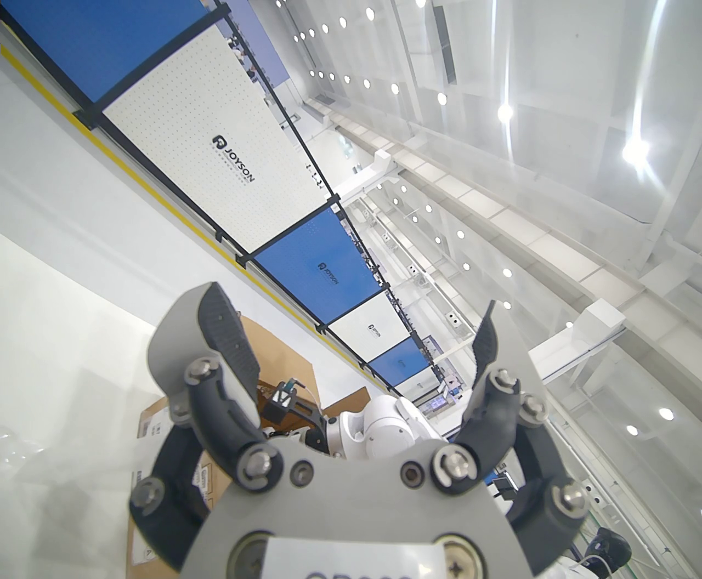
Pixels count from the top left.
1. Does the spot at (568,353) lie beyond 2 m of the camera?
yes
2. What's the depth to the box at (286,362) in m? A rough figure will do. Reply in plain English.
Close to 0.6 m.
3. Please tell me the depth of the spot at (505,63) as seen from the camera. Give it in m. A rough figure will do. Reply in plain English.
5.1 m from the camera.
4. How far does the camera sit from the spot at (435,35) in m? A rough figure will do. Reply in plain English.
Estimated at 5.9 m.
